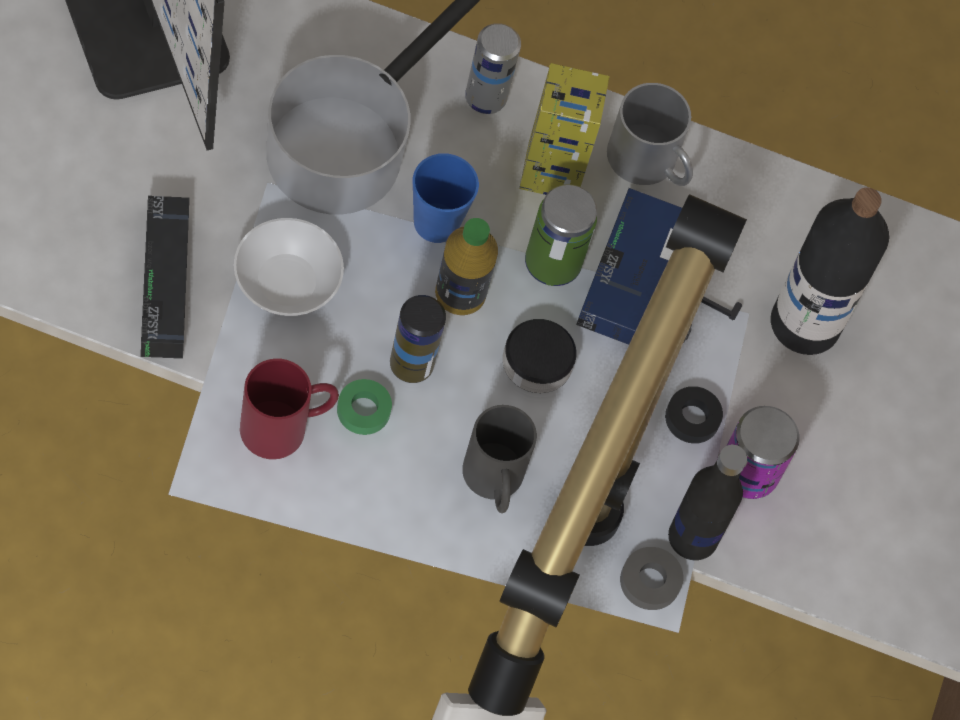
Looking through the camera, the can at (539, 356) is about 336 centimeters away.
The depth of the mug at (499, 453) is 333 centimeters.
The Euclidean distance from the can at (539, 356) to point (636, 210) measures 23 centimeters.
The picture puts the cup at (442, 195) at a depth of 345 centimeters.
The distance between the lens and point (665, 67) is 433 centimeters.
